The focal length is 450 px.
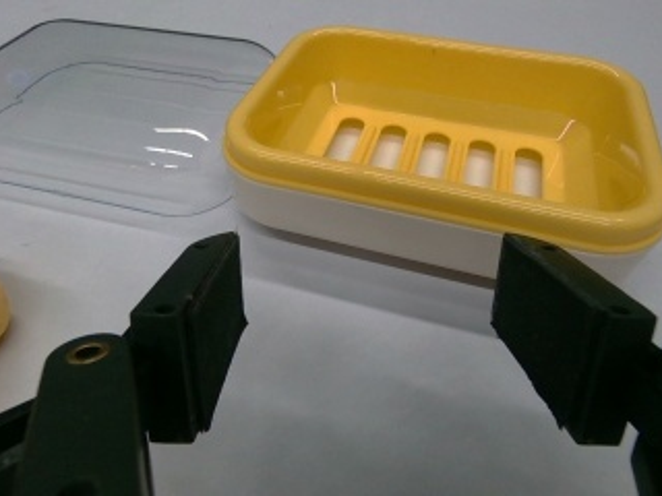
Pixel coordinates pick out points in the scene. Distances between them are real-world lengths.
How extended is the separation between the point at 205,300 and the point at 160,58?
0.694 feet

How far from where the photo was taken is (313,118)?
0.597 ft

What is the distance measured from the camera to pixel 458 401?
0.119 metres

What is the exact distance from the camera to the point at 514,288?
0.090 meters

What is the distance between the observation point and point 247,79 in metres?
0.226

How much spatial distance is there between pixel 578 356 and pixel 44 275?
0.503ft

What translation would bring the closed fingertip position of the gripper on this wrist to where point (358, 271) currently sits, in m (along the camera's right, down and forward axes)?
(0.000, 0.001, 0.035)

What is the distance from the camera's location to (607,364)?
6.8cm

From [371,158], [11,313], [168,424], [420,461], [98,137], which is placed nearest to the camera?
[168,424]

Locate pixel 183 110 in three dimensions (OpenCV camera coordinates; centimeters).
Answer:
(-6.9, -6.4, 20.8)

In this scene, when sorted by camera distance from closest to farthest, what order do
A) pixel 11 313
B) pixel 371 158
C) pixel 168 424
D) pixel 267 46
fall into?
pixel 168 424, pixel 11 313, pixel 371 158, pixel 267 46

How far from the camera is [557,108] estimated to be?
173mm

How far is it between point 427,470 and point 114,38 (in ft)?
0.897

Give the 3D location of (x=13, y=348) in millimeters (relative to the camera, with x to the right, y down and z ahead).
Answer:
(-92, 29, 129)

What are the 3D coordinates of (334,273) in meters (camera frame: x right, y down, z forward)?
(0.001, 0.008, 0.147)

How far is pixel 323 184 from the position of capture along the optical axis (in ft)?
0.419

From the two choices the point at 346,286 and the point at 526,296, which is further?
the point at 346,286

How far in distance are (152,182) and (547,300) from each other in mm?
149

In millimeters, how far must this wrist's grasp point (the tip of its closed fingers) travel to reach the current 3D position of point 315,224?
34

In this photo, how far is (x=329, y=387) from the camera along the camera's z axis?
12.2 cm

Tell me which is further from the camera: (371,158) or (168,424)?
(371,158)

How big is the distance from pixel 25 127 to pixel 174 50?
0.287 ft

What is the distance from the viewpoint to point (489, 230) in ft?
0.390

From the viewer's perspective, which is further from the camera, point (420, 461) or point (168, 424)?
point (420, 461)

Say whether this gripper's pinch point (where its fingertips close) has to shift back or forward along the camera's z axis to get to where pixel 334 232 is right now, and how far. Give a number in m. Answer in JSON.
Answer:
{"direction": "forward", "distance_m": 0.028}

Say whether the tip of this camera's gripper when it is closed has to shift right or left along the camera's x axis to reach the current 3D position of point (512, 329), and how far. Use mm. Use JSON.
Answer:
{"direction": "right", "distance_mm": 28}

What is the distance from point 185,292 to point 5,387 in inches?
3.46
